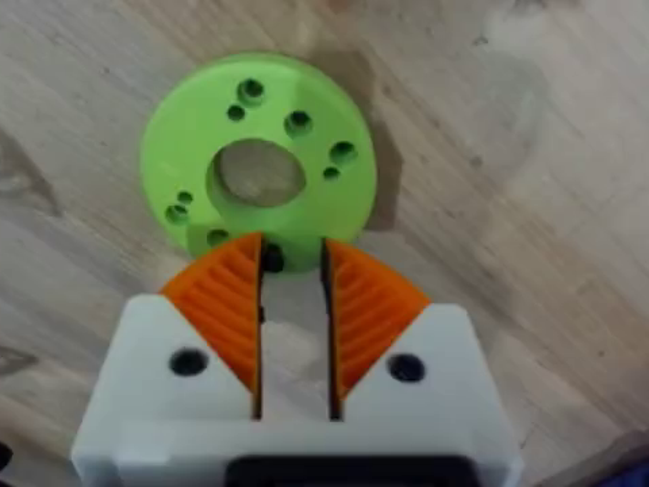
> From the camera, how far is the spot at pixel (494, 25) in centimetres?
17.7
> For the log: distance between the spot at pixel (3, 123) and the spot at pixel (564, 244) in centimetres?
24.7
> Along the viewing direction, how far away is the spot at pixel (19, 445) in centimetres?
31.5
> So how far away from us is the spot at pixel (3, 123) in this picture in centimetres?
19.7
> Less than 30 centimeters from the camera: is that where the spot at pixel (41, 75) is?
Yes
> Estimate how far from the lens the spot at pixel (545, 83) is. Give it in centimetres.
18.8
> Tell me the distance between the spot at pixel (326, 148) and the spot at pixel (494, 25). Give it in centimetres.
7.2
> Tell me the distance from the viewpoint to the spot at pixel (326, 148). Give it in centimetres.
18.4
